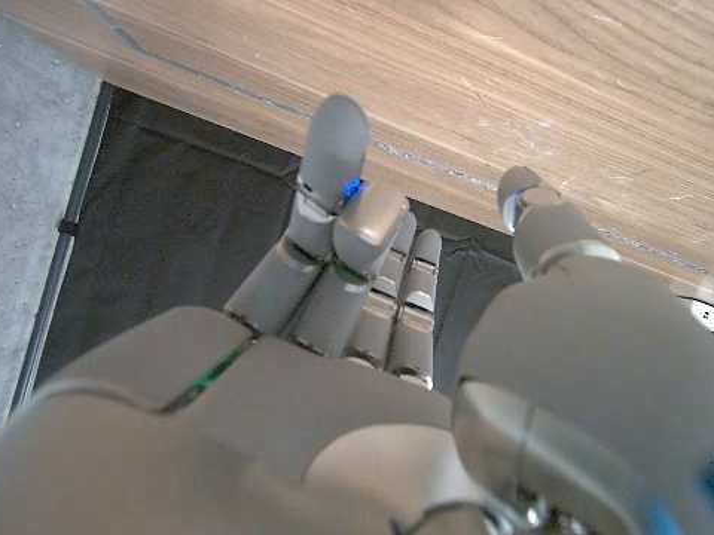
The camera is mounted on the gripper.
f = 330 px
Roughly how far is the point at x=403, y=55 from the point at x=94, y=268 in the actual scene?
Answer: 73.7 cm
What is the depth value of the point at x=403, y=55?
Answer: 24.4 cm
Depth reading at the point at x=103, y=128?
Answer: 70.3 cm
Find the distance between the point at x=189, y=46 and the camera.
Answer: 37.4 cm
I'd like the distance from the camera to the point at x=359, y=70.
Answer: 28.9 cm
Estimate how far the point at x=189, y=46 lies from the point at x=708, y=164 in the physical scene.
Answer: 48.0 cm
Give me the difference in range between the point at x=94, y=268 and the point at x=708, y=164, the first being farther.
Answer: 49.0 cm
